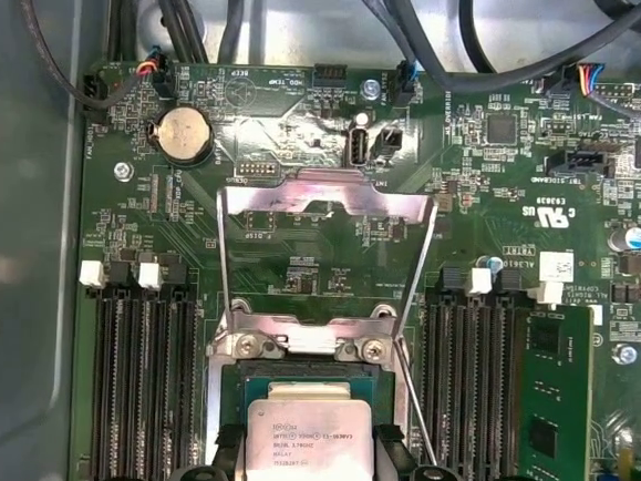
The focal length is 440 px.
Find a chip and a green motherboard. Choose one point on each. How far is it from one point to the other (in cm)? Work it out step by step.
Chip: pixel (502, 126), depth: about 17.0 cm
Green motherboard: pixel (531, 174), depth: about 17.0 cm
Offset across the image: about 2.2 cm
Depth offset = 17.0 - 17.0 = 0.0 cm
Total distance = sqrt(offset across the image^2 + depth offset^2) = sqrt(2.2^2 + 0.0^2) = 2.2 cm
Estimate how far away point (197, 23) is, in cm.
18.9
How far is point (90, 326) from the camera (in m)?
0.17
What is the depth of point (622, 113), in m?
0.16
